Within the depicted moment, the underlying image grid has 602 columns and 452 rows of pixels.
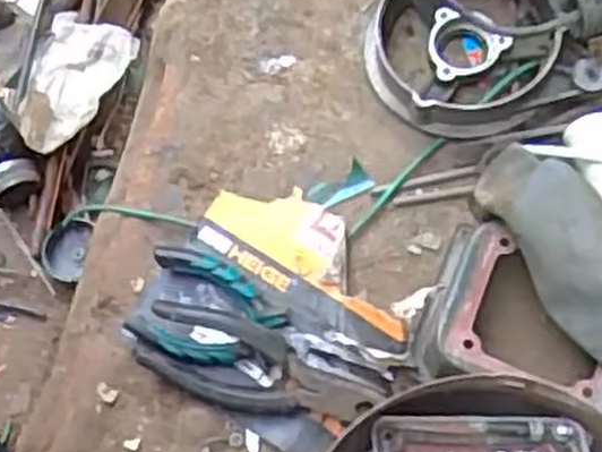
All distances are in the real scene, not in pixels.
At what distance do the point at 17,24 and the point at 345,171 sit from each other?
41.3 centimetres

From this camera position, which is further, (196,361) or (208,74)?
(208,74)

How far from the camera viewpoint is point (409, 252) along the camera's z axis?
2.000 feet

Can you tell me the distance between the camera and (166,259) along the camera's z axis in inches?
23.12

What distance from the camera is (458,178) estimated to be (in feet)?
2.05

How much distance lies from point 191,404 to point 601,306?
0.25 metres

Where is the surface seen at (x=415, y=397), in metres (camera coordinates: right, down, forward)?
(0.060, 0.090, 0.492)

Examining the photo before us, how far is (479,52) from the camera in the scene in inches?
25.88

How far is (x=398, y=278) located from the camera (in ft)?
1.99

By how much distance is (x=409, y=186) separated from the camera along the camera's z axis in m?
0.62

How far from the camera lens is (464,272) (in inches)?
21.90

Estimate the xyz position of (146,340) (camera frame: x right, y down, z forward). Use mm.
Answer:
(-98, 73, 570)

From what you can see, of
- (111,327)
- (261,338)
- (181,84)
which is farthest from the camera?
(181,84)

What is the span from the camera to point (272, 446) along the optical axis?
1.828 ft

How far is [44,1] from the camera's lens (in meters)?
0.84

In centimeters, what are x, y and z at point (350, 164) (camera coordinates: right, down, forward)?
(3.3, -4.2, 62.7)

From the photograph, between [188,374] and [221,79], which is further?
[221,79]

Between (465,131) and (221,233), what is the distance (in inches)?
7.09

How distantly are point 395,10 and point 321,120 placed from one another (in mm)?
98

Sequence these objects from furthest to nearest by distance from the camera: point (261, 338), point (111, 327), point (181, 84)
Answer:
point (181, 84) > point (111, 327) > point (261, 338)

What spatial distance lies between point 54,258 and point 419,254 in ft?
1.09

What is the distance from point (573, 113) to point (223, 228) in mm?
246

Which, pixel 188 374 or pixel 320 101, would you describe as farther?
pixel 320 101
